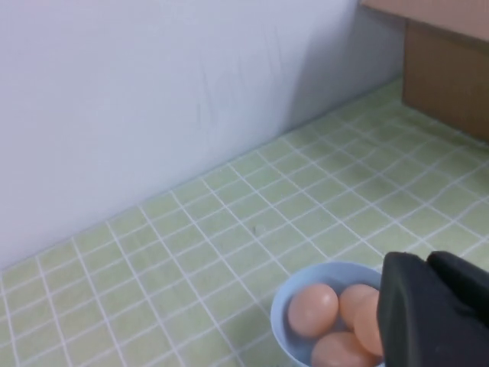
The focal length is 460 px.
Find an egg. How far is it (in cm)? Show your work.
Location: (313, 307)
Edges: (293, 330), (333, 290)
Size in the image = √((333 - 293)² + (330 - 290)²) = 57 px
Actual size ≈ 5.1 cm
Depth = focal length × actual size / size in the image = 460 × 5.1 / 57 = 41.2 cm
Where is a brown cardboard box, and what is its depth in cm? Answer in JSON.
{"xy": [447, 30], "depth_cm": 56.8}
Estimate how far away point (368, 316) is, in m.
0.392
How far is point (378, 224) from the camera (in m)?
0.556
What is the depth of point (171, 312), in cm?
51.1
